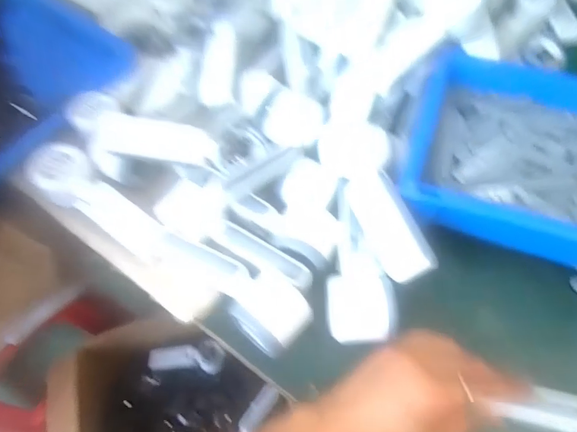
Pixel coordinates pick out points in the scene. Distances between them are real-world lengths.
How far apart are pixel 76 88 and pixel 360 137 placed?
0.411m

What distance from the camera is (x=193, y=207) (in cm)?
40.7

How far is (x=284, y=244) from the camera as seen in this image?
39.4 cm

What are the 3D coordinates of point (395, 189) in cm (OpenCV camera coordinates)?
(9.6, -2.4, 36.2)

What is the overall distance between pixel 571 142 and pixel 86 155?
0.522 meters

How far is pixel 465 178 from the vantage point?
0.416 metres

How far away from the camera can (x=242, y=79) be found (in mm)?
491

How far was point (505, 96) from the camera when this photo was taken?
0.456m

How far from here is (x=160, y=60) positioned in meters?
0.539

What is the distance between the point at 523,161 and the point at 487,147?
0.132 feet

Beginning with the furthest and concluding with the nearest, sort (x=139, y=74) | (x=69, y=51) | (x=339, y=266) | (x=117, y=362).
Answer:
(x=117, y=362), (x=69, y=51), (x=139, y=74), (x=339, y=266)

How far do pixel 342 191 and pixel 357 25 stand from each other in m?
0.225

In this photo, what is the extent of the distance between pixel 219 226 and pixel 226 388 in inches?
23.27

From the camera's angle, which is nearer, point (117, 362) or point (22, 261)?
point (22, 261)

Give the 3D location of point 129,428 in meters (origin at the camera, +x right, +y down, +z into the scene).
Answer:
(-0.321, 0.430, 0.816)

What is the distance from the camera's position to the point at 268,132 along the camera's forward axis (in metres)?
0.439

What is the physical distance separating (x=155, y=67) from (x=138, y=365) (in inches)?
24.53

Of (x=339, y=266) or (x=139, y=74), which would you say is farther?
(x=139, y=74)

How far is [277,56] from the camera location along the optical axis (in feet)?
1.684

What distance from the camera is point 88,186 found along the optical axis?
1.404 ft

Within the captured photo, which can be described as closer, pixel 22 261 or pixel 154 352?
pixel 22 261

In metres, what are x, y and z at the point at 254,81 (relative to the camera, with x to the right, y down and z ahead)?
(-0.041, -0.164, 0.493)

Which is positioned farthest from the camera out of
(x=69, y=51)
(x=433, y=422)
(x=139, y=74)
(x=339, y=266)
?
(x=69, y=51)
